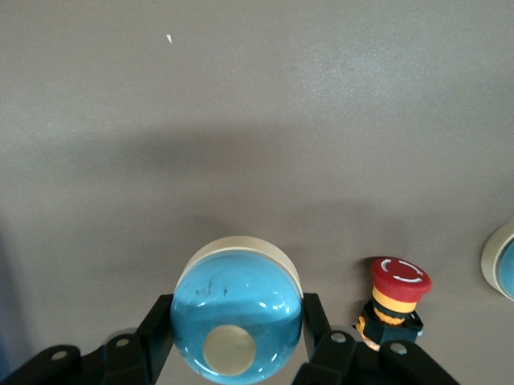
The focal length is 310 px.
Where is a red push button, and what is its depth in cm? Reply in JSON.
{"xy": [398, 278], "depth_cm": 20.2}
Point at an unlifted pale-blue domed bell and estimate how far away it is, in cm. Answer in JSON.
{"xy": [236, 305], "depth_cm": 12.1}
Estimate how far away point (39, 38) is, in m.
0.201
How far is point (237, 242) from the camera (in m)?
0.147
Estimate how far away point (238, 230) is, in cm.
22.7
